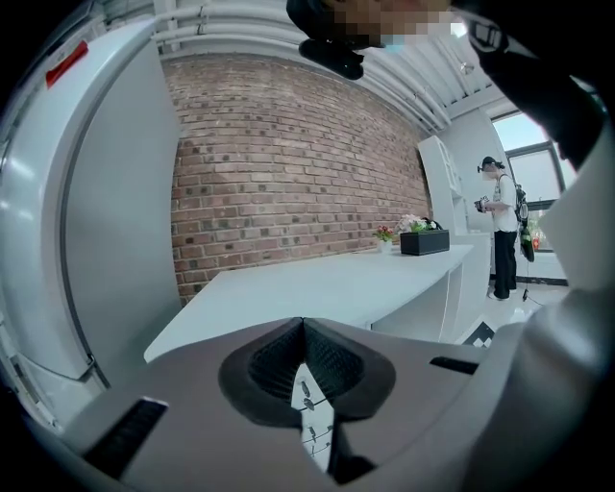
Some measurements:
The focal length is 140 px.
how far away is the black planter from the camera in this shot
Round it. Say it as you would aloud. Answer N/A if you can't see it. -> Fifty-two centimetres
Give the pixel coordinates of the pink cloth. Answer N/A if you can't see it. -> N/A
